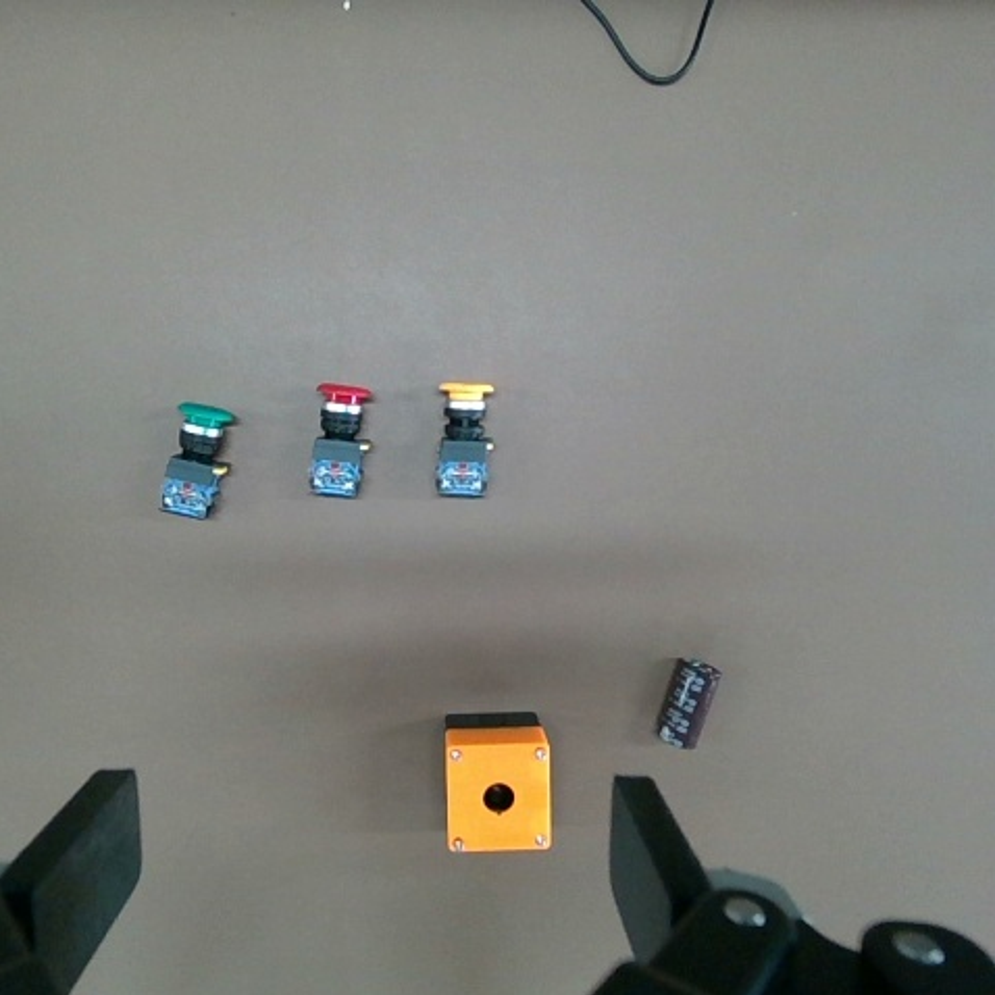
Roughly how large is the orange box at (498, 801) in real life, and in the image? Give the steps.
Real span ≈ 9.3 cm
Edges: (496, 715), (500, 850)
Span in pixels = sqrt((500 - 496)^2 + (850 - 715)^2) = 135 px
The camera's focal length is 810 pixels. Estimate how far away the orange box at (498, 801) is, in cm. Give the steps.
Distance from the camera = focal length * real span / span in pixels = 810 * 9.3 / 135 = 55.8 cm
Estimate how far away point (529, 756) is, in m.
0.558
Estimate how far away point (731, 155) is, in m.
0.575
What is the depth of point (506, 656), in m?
0.615
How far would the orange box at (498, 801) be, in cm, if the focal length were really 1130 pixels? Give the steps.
Distance from the camera = focal length * real span / span in pixels = 1130 * 9.3 / 135 = 77.8 cm
